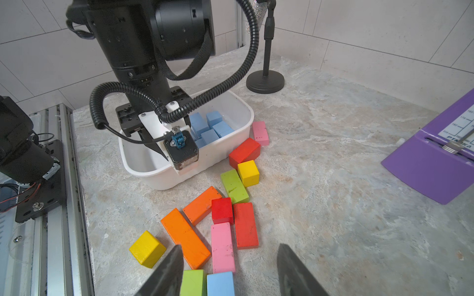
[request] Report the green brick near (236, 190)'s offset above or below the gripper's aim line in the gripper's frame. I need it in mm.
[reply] Down: 84 millimetres.
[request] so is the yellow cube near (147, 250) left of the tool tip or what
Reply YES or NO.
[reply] YES.
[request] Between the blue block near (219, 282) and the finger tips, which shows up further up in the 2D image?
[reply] The finger tips.
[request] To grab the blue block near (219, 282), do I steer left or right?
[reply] Left.
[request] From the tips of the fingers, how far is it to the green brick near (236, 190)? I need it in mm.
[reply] 185 millimetres.
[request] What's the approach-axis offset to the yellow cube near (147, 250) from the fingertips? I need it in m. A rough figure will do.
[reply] 0.08 metres.
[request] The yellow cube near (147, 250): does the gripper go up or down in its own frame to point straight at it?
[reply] Down.
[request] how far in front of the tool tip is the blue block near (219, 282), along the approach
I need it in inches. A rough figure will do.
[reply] 2 inches.
